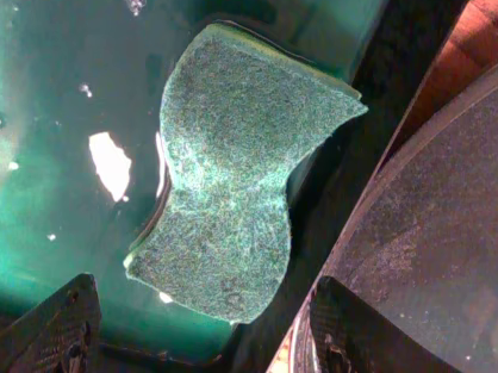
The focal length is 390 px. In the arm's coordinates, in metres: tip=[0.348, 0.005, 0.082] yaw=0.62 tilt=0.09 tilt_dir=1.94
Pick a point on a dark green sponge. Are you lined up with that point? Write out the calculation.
Dark green sponge: pixel (237, 171)
Where the gripper would land: (200, 184)
Gap right in the picture ≈ 0.015 m
Gap up in the picture ≈ 0.007 m
Picture right, in the arm's axes = (cos(yaw), sin(yaw)) = (cos(0.62), sin(0.62)) = (0.814, 0.581)
Picture up, in the arm's axes = (-sin(yaw), cos(yaw)) = (-0.581, 0.814)
Move = gap right * picture right + gap up * picture up = 0.015 * (0.814, 0.581) + 0.007 * (-0.581, 0.814) = (0.008, 0.014) m
Goal = tip + move = (0.348, 0.005) + (0.008, 0.014) = (0.356, 0.019) m
Length of the move = sqrt(0.008^2 + 0.014^2) = 0.016 m
Lined up (within 0.02 m)? 0.016 < 0.02, so yes
